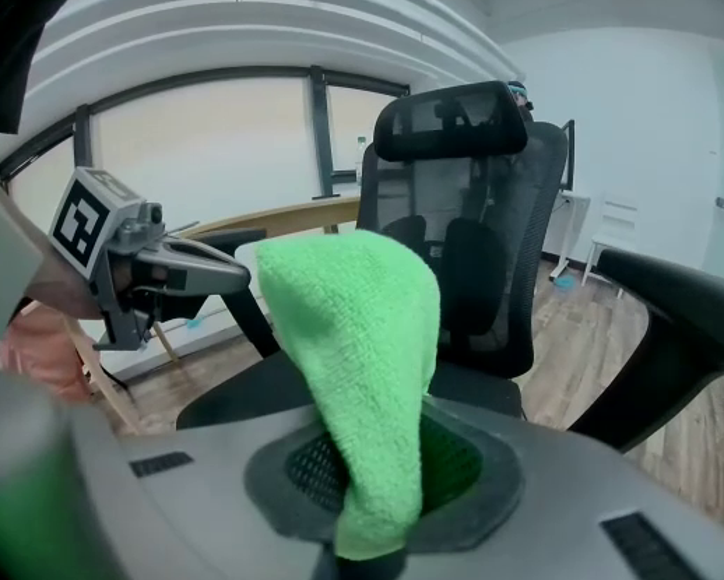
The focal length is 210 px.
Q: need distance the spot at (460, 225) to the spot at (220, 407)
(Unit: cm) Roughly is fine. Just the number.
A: 56
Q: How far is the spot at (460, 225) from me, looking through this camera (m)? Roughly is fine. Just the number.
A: 0.39
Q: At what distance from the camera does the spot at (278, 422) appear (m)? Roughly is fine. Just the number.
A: 0.07
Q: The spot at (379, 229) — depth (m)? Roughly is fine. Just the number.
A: 0.51
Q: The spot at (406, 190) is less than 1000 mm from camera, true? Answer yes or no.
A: yes
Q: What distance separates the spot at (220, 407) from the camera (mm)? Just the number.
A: 302
